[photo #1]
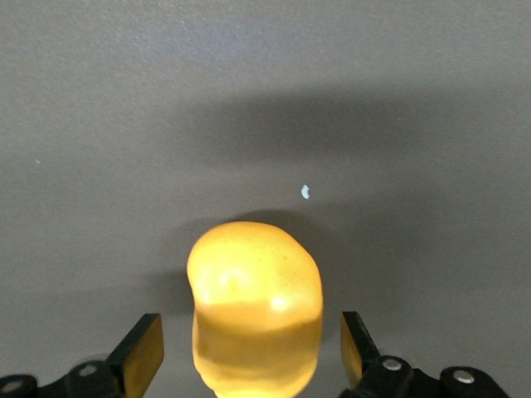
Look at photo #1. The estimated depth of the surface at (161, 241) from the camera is 17.7cm.
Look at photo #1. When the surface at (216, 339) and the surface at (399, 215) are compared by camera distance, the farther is the surface at (399, 215).
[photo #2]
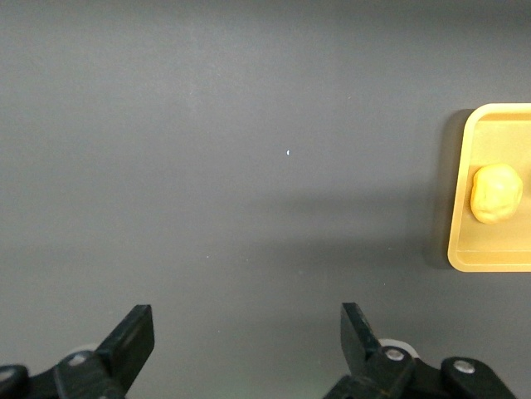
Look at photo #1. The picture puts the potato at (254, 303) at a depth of 13.4cm.
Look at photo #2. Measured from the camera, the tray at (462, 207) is 50.7cm away.
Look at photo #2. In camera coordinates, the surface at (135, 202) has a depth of 52.2cm.
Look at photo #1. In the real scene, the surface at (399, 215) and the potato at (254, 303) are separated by 8.6cm, point to point.
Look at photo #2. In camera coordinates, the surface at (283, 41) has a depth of 46.4cm.
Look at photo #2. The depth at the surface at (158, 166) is 50.8cm.
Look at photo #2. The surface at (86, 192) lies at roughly 51.8cm from the camera.
